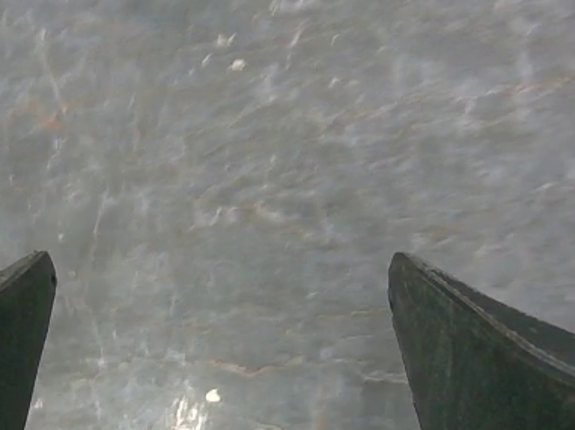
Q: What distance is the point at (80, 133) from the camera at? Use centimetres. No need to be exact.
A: 38 centimetres.
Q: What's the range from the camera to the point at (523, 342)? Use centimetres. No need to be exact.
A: 9 centimetres.
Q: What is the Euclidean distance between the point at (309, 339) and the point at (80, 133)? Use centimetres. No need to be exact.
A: 20 centimetres.
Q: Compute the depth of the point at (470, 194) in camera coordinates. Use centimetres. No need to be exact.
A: 32 centimetres.
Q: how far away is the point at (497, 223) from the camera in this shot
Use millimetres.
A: 308 millimetres.
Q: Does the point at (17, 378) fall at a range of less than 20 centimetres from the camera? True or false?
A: True.
